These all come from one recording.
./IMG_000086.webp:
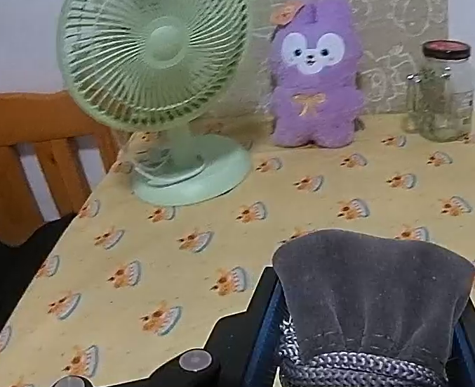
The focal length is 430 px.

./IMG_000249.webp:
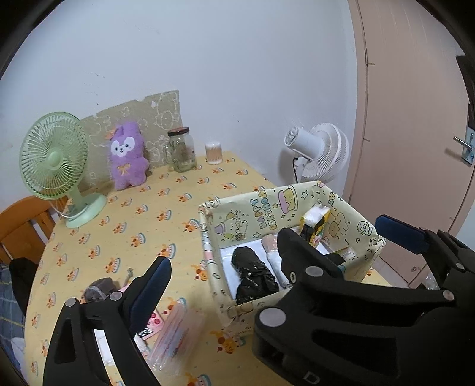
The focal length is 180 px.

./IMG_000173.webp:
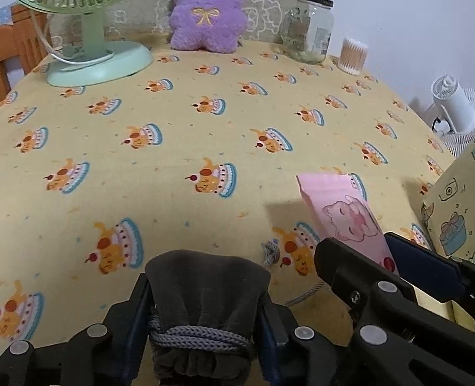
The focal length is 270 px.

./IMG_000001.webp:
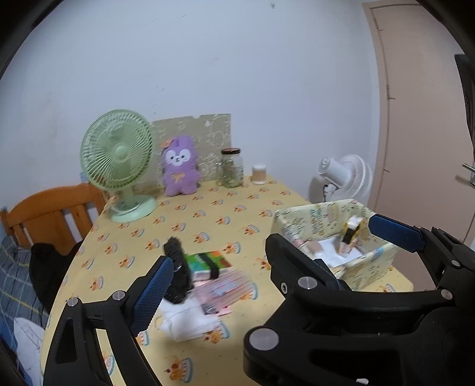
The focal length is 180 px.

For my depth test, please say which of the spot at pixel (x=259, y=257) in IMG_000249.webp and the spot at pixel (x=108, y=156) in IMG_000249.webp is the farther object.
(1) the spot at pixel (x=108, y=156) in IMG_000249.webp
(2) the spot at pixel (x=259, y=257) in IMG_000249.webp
1
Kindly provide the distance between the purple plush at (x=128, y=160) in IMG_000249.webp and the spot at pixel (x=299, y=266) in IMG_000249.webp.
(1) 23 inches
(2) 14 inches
1
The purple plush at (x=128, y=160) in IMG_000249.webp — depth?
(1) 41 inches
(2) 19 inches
2
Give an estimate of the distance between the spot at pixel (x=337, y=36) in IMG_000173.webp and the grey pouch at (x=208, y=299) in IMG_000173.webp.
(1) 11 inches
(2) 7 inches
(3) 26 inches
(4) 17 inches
3
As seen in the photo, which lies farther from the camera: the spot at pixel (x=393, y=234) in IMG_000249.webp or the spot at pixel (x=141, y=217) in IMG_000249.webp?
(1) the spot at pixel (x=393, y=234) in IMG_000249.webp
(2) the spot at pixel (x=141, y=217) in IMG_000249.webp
2
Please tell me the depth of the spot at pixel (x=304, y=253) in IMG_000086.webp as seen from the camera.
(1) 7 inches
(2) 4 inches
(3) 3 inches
2
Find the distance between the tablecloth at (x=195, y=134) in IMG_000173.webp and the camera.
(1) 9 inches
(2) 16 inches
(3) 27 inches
1
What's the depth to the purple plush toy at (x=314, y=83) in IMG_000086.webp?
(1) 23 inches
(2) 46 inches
1
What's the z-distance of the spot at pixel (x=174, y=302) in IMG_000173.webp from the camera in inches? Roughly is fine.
3 inches
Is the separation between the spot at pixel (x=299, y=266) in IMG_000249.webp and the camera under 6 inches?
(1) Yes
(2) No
1
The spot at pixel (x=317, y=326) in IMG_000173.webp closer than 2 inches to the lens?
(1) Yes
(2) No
2
